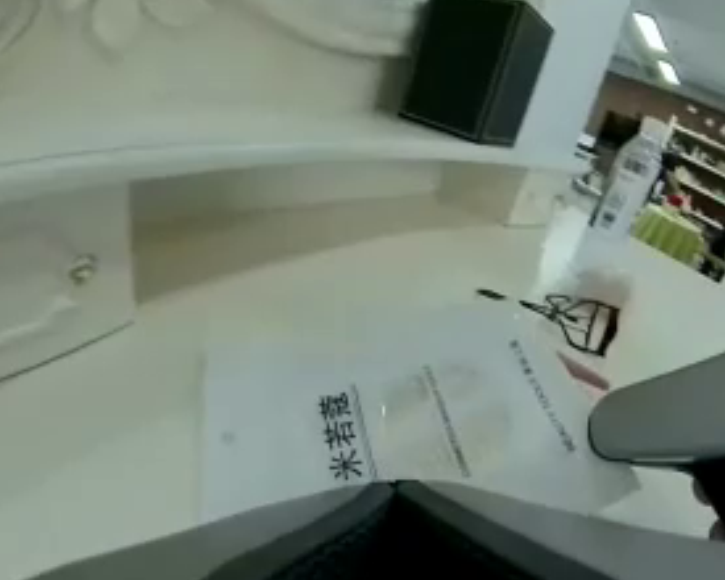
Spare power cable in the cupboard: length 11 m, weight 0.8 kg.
Find the difference in distance from the camera, the surface at 644,230 versus the surface at 246,454.
=> Around 2896 millimeters
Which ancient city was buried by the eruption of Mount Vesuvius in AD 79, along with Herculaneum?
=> Pompeii
Is the surface at 112,425 nearer to the camera than the flat printed sachet near 391,420, or the other way round?
=> The surface at 112,425
How far is the surface at 130,32 away from the flat printed sachet near 391,420?
=> Around 256 millimeters
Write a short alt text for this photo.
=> A gripper's view of a white desktop with small items on it and a room with shelves behind.
The surface at 249,475: less than 190 millimeters from camera? Reply YES or NO.
=> YES
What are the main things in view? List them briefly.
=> Clear printed packet, black eyelash curler, dark box, pale bottle, white desk
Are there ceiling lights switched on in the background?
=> Yes, they are on
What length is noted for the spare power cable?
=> The spare power cable is noted as 11 m long.
